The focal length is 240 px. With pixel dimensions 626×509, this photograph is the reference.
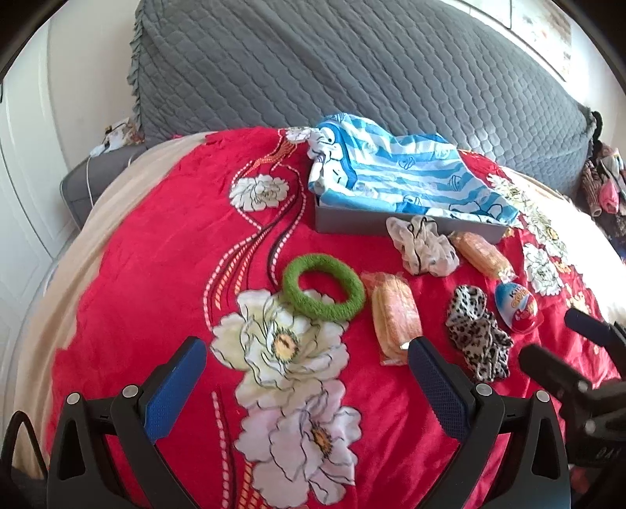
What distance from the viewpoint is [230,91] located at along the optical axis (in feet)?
1.676

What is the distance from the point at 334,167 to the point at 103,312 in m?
0.406

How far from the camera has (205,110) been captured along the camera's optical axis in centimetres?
53.5

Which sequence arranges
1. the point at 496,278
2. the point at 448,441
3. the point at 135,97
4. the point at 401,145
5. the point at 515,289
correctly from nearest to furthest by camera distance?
1. the point at 448,441
2. the point at 515,289
3. the point at 496,278
4. the point at 401,145
5. the point at 135,97

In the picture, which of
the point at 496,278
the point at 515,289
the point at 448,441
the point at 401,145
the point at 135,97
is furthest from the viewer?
the point at 135,97

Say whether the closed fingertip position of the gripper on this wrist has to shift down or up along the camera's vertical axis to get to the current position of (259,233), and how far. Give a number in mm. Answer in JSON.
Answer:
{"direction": "up", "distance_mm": 76}

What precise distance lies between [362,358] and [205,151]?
0.454m

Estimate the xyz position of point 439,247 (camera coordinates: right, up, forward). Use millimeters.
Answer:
(140, 23, 232)

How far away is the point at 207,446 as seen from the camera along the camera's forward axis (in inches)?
5.06

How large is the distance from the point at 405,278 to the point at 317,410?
0.550 feet

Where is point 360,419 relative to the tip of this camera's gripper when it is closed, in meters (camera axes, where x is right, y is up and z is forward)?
(0.039, -0.080, 0.025)

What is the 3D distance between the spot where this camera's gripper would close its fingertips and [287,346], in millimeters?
88

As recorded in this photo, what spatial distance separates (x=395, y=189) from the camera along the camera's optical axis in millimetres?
365

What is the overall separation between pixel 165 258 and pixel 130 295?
0.198ft

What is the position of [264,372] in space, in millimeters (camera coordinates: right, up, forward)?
(-37, -85, 184)

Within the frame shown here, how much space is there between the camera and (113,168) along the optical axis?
555 mm

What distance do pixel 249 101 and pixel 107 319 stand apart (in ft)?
2.066

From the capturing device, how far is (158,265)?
9.10 inches

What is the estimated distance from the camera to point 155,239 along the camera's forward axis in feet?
0.833

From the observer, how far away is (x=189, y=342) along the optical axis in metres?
0.097

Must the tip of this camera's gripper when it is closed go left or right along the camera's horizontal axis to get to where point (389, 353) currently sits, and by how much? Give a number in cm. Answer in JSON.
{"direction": "right", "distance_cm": 6.8}

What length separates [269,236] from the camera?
27.9 cm

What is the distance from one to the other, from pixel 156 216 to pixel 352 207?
0.259 meters

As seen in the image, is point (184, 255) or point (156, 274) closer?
point (156, 274)

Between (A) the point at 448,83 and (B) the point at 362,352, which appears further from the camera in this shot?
(A) the point at 448,83

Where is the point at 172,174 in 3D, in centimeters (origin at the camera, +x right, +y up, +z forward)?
(-23.1, 15.9, 33.9)

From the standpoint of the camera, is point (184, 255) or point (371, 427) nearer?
point (371, 427)
